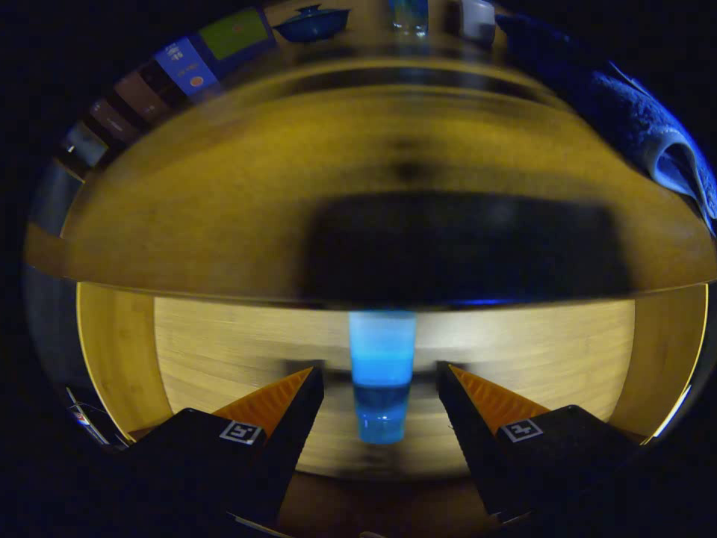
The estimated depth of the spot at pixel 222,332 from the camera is 17.7 cm.
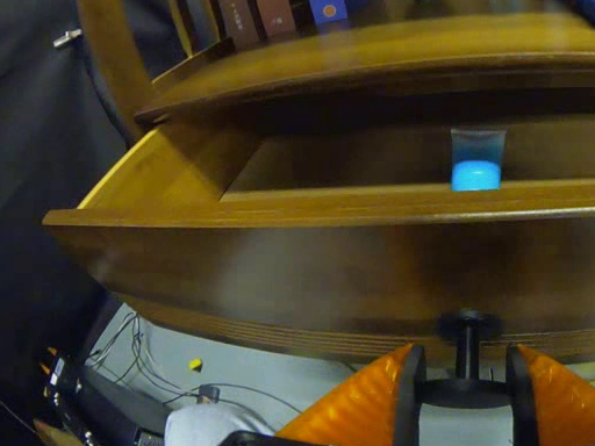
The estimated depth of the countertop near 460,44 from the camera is 18.8 cm.
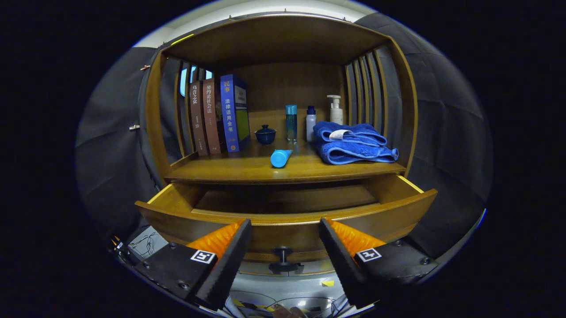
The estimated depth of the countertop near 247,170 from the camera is 28.2 cm.
